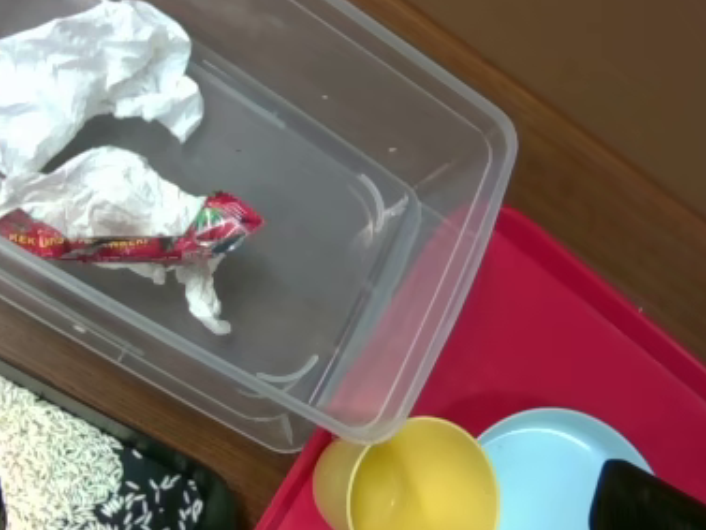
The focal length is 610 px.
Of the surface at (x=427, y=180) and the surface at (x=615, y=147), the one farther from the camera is the surface at (x=615, y=147).
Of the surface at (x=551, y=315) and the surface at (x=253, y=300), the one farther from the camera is the surface at (x=551, y=315).
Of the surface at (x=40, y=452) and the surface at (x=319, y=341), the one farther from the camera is the surface at (x=319, y=341).
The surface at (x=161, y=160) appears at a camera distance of 35.0 cm.
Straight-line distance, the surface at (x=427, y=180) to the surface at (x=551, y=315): 13.5 cm.
